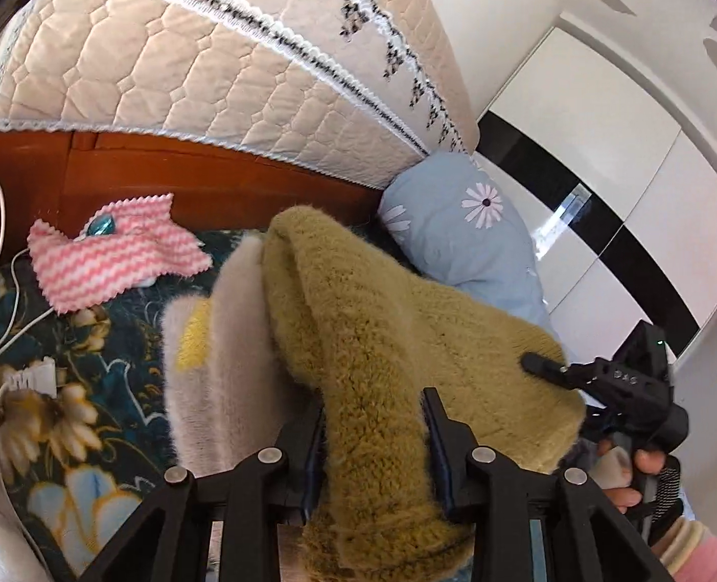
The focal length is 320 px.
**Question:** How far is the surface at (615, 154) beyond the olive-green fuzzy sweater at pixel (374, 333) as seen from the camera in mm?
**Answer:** 1153mm more distance.

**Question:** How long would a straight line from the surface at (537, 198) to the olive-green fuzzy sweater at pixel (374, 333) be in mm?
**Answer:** I'd say 1854mm.

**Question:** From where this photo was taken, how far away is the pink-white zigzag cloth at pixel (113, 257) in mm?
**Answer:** The depth is 240mm.

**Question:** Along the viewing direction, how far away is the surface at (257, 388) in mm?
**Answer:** Estimated at 118mm.

